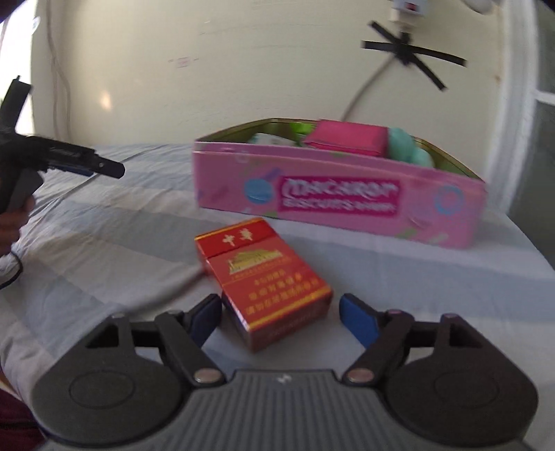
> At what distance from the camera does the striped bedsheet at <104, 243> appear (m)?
0.198 metres
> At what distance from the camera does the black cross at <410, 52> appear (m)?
0.365 metres
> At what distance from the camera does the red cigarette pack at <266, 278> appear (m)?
0.126 metres
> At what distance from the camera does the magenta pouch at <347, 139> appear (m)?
0.276 metres
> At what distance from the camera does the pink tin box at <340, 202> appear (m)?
0.212 metres
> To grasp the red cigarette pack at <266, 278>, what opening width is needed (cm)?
4.5 centimetres
